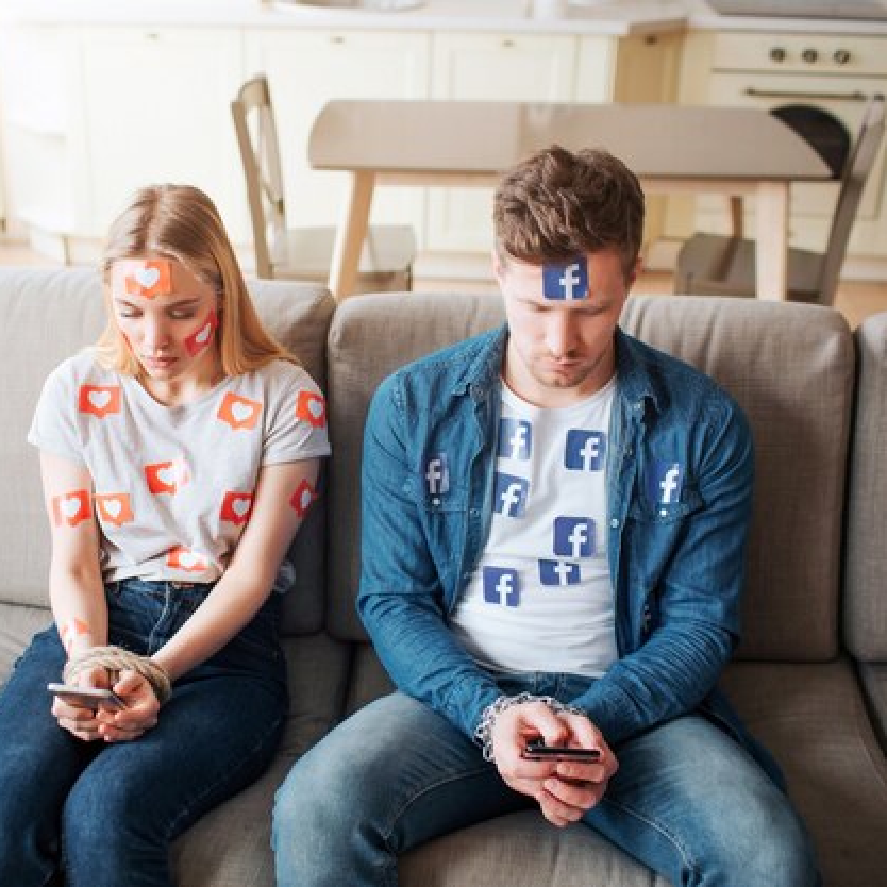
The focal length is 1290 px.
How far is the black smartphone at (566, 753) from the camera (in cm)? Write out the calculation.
Opposite edges: (523, 751), (601, 753)
Actual size parallel to the image plane ≈ 8.5 cm
Apparent size = √((601 − 523)² + (753 − 751)²) = 78 px
Depth = focal length × actual size ÷ apparent size = 1290 × 8.5 ÷ 78 = 140.6 cm
